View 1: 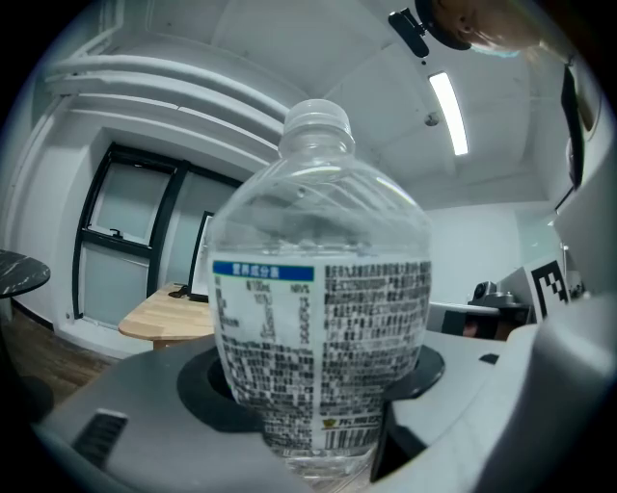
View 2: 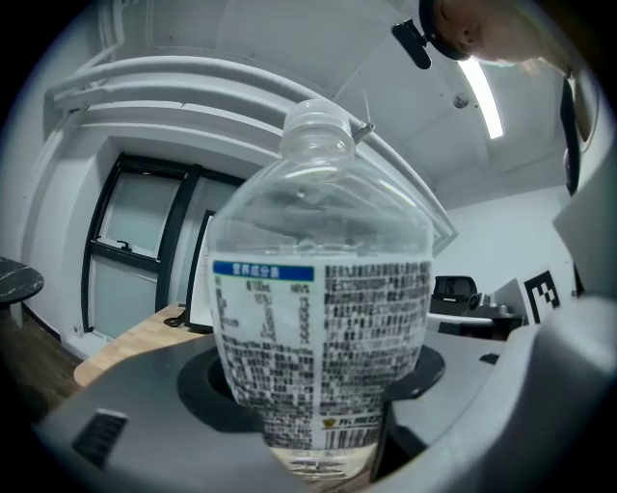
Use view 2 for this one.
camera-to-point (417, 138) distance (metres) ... 1.6
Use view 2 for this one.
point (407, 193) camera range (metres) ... 1.3
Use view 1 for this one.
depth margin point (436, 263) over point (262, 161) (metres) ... 0.8
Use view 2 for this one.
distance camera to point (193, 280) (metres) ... 0.4
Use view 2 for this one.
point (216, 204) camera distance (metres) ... 1.1
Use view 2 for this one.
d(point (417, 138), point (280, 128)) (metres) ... 2.1
